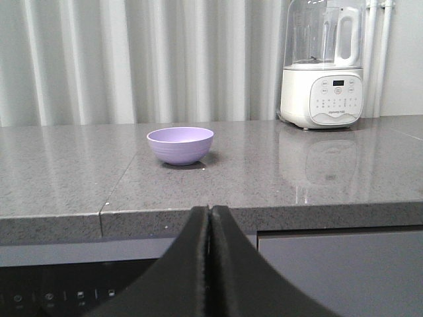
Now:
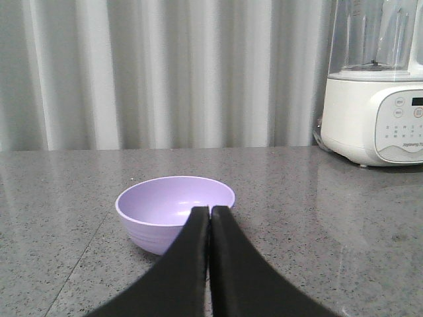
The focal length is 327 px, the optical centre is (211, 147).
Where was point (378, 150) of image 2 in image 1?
[312, 116]
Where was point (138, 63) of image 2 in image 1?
[148, 59]
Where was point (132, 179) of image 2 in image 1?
hidden
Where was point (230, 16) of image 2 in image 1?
[214, 25]
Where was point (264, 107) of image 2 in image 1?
[240, 91]
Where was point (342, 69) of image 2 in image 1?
[293, 62]
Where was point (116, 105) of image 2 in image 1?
[132, 90]
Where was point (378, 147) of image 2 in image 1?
[312, 114]
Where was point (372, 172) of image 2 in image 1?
[311, 133]
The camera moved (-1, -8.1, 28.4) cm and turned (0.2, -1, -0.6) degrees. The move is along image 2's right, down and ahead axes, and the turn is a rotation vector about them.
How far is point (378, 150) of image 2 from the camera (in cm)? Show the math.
In image 1: (312, 116)
Lens distortion: small
With the camera's turn undone = (312, 116) rotated by (-0.2, 1, 0.6) degrees = (319, 118)
Parallax in x = 319 − 378 = -59 px
Pixels from centre = 319 − 211 = 108 px
Depth = (focal length × move right − pixels from centre × move ahead) / parallax = (327 × (-1) − 108 × 28.4) / (-59) = (-327 − 3067.2) / (-59) = -3394.2 / (-59) = 57.5 cm
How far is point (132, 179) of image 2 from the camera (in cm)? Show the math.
In image 1: hidden, so can't triangulate
Depth by eye ≈ 58.9 cm
